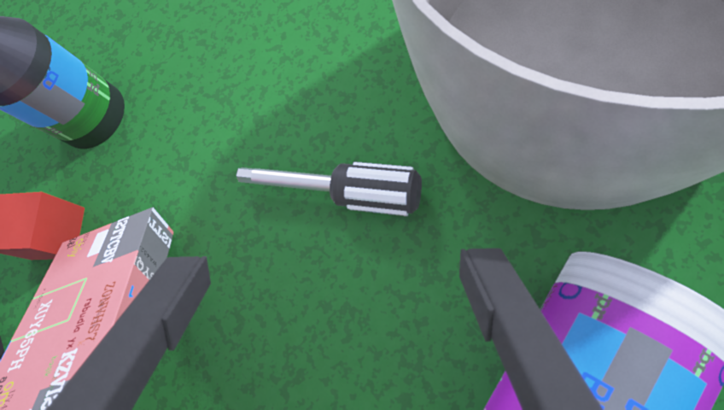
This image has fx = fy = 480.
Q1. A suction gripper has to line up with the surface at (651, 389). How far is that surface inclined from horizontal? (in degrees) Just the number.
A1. 9

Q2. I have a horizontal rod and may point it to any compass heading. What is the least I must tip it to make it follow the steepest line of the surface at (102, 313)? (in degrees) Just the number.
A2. 32

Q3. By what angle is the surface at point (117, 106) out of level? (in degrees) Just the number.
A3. 90

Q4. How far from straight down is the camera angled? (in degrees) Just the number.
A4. 21

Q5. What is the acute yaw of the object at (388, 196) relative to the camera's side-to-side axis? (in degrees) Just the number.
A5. 10

